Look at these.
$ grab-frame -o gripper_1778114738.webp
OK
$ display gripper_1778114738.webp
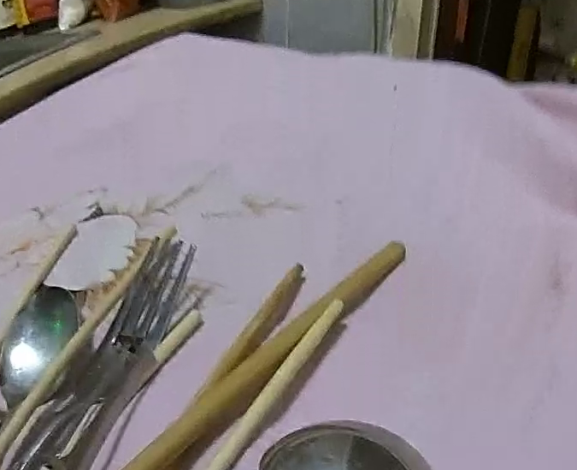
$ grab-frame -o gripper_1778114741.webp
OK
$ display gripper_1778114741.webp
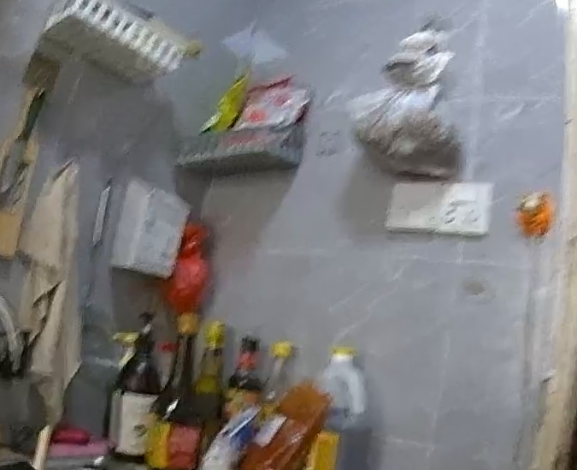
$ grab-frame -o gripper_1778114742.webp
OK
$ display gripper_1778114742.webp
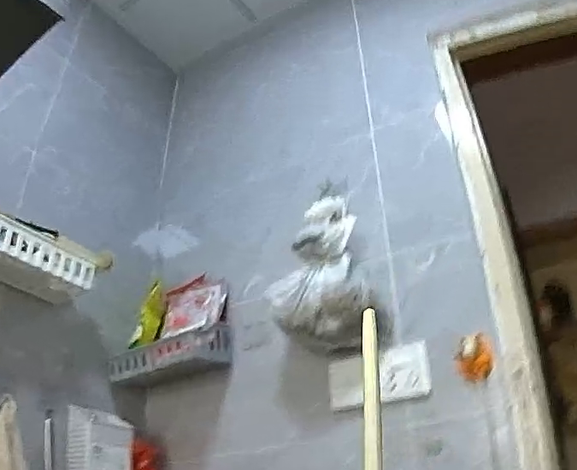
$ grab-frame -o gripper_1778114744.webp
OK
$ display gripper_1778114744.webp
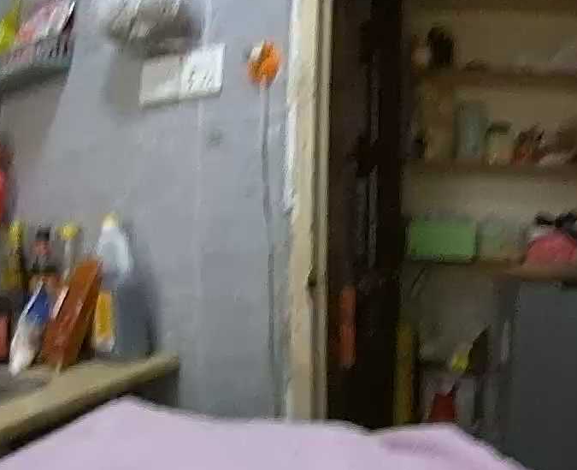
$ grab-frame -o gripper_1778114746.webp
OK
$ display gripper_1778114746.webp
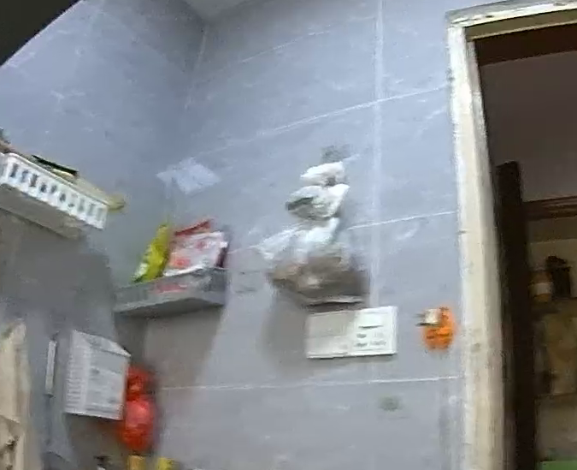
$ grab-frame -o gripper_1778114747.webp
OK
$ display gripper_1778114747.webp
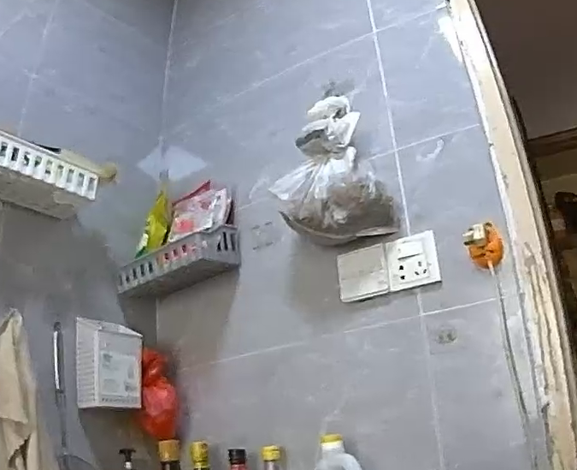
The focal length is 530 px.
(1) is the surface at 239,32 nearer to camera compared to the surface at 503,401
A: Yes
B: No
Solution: B
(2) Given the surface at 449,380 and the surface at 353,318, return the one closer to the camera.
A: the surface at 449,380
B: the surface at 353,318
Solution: A
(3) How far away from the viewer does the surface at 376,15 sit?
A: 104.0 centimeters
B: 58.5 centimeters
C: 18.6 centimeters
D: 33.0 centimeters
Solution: A
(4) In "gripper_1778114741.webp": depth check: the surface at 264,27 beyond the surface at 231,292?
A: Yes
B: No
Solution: A
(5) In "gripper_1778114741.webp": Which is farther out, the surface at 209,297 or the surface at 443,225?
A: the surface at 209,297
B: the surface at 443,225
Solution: A
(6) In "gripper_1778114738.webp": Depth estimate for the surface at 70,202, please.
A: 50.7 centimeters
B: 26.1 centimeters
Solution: B
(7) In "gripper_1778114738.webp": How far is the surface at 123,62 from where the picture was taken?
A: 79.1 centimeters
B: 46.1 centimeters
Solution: B
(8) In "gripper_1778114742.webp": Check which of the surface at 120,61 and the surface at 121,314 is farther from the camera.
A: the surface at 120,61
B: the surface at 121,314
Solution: A
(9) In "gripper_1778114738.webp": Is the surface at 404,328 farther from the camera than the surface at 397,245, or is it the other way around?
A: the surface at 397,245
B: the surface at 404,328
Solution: A
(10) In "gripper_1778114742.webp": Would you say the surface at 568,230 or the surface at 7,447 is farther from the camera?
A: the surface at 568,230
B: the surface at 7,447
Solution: A
